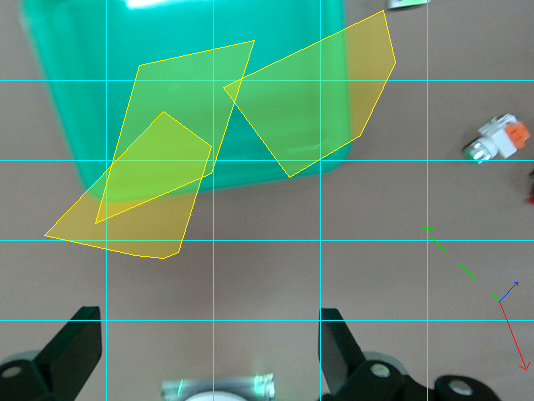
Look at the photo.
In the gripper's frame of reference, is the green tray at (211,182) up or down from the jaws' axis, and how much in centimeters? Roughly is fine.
Estimate: 3 centimeters up.

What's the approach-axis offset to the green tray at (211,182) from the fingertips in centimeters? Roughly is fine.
30 centimeters in the pointing direction.

